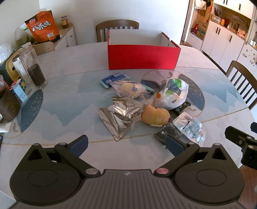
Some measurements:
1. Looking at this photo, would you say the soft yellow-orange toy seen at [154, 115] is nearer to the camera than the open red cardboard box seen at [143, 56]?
Yes
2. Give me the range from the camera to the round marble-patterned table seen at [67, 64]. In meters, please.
0.483 m
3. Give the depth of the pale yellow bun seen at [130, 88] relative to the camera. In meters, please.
0.319 m
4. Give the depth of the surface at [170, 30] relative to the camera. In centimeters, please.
118.5 cm
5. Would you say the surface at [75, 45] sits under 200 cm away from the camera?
Yes
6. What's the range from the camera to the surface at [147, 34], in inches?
20.7 in
